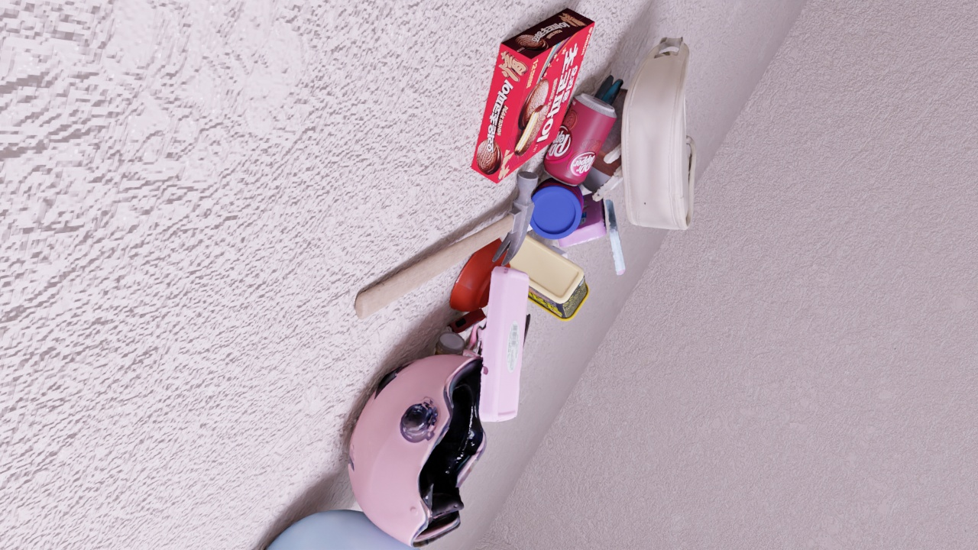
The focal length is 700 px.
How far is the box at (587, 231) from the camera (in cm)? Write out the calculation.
Opposite edges: (558, 240), (624, 272)
Actual span ~ 11.5 cm
Span in pixels = sqrt((624 - 558)**2 + (272 - 240)**2) = 73 px
Distance = focal length * actual span / span in pixels = 700 * 11.5 / 73 = 110.3 cm
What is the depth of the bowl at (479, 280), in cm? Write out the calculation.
Opposite edges: (494, 240), (466, 312)
Actual span ~ 11.1 cm
Span in pixels = sqrt((494 - 466)**2 + (312 - 240)**2) = 77 px
Distance = focal length * actual span / span in pixels = 700 * 11.1 / 77 = 100.9 cm
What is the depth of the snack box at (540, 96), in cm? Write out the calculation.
Opposite edges: (552, 15), (500, 182)
Actual span ~ 19.1 cm
Span in pixels = sqrt((552 - 500)**2 + (182 - 15)**2) = 175 px
Distance = focal length * actual span / span in pixels = 700 * 19.1 / 175 = 76.4 cm
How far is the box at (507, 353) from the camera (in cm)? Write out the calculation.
Opposite edges: (509, 267), (494, 422)
Actual span ~ 21.0 cm
Span in pixels = sqrt((509 - 494)**2 + (422 - 267)**2) = 156 px
Distance = focal length * actual span / span in pixels = 700 * 21.0 / 156 = 94.2 cm
